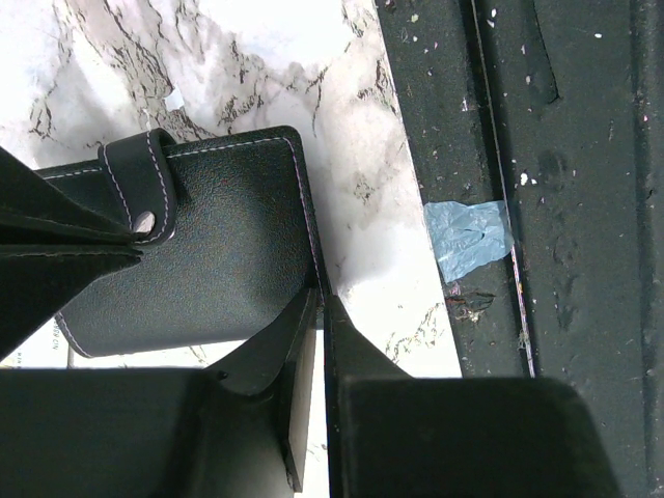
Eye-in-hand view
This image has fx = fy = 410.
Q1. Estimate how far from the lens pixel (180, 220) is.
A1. 13.9 centimetres

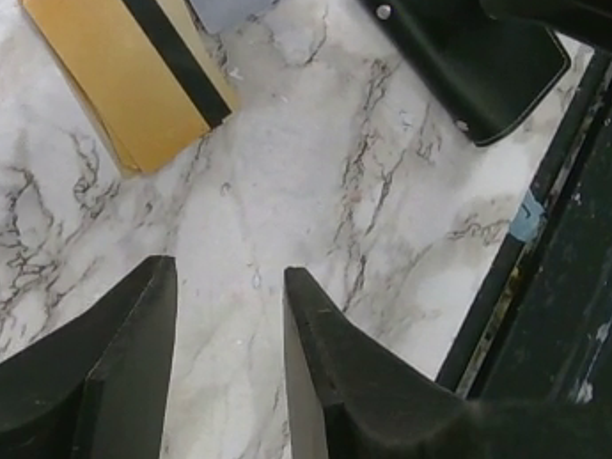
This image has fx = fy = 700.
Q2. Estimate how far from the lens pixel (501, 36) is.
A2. 35.5 centimetres

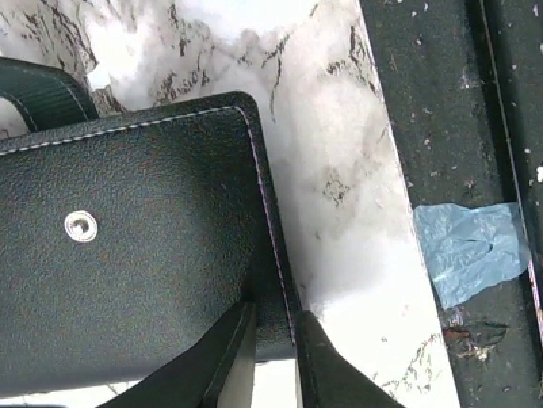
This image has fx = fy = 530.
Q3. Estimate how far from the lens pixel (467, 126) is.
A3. 15.6 centimetres

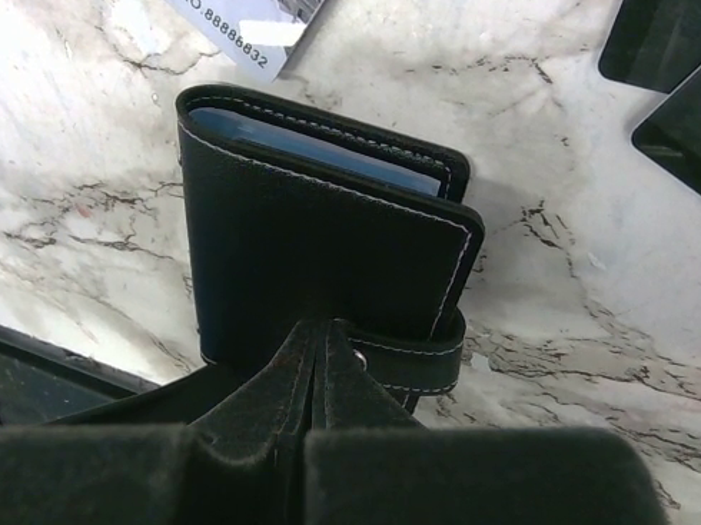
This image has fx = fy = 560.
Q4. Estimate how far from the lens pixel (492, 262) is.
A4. 14.2 centimetres

